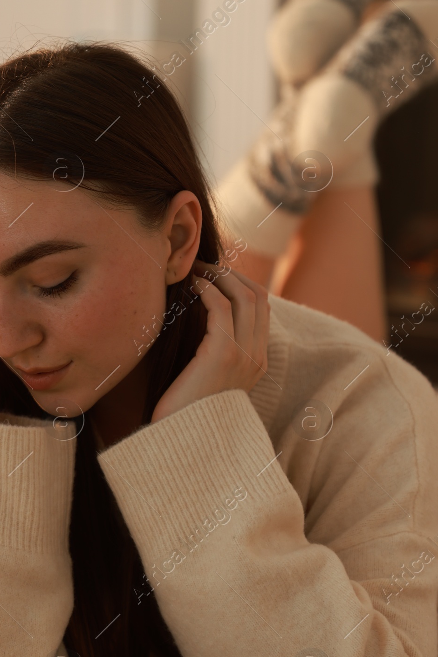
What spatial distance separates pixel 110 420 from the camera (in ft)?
3.34

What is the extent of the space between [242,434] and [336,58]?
3.10 feet

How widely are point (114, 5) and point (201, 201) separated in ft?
5.44

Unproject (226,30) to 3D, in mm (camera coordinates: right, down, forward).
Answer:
(17, -641, 2350)

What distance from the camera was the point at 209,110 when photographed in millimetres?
2397

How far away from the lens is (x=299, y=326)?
1.03 meters

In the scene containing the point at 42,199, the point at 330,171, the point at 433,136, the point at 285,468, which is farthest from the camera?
the point at 433,136

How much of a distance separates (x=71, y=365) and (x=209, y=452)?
13 centimetres

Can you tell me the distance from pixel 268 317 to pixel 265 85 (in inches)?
58.9

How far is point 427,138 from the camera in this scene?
2.31 metres

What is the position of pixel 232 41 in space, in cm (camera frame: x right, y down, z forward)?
(3, -62, 235)

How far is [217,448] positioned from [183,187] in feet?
0.74

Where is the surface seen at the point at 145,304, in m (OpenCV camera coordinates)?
(-0.06, -0.02, 0.87)

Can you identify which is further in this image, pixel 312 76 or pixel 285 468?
pixel 312 76

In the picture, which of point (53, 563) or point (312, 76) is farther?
point (312, 76)

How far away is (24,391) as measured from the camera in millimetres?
982

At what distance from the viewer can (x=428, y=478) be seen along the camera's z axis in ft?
3.04

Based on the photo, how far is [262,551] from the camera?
83 cm

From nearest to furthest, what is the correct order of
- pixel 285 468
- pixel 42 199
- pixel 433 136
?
pixel 42 199, pixel 285 468, pixel 433 136

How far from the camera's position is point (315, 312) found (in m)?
1.07

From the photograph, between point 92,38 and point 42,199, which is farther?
point 92,38

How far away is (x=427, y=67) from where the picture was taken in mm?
1721

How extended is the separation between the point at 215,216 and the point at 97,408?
0.68 ft
